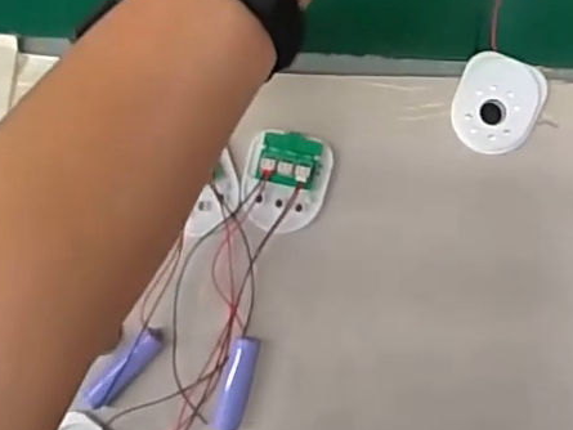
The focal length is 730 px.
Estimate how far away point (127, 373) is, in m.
0.39
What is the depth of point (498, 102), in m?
0.41
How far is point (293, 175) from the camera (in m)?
0.40
